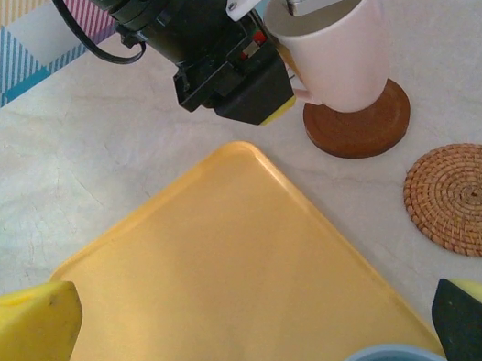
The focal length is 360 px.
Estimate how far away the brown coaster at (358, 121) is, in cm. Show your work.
Physical span: about 10.4 cm
Opposite edges: (309, 138), (410, 109)
Span in the image = sqrt((410 - 309)^2 + (138 - 109)^2) = 105 px
Distance from the camera = focal length * physical span / span in the image = 360 * 10.4 / 105 = 35.7 cm
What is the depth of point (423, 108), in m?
0.370
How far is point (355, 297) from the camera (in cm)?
28.9
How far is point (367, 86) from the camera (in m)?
0.266
